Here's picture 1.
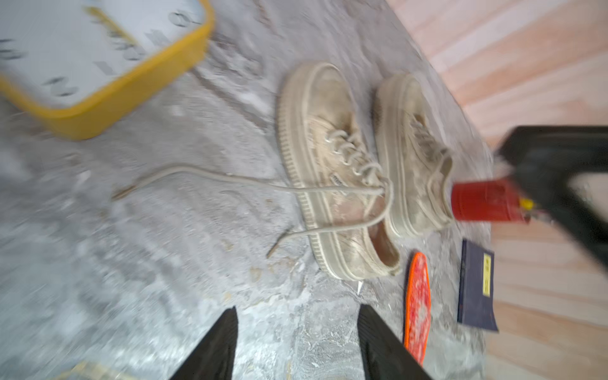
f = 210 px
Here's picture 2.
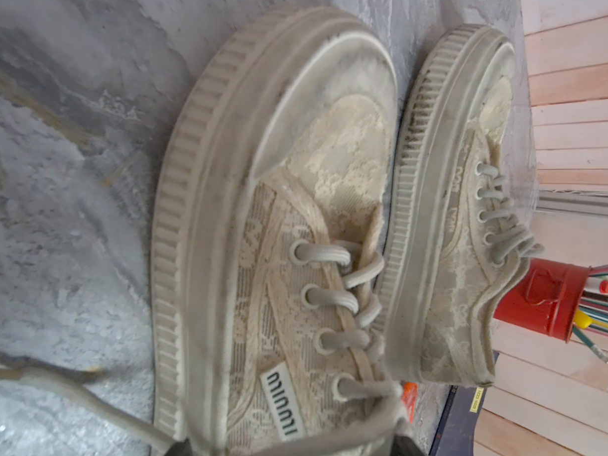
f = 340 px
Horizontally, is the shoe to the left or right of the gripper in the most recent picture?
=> right
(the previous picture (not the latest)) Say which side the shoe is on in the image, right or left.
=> right
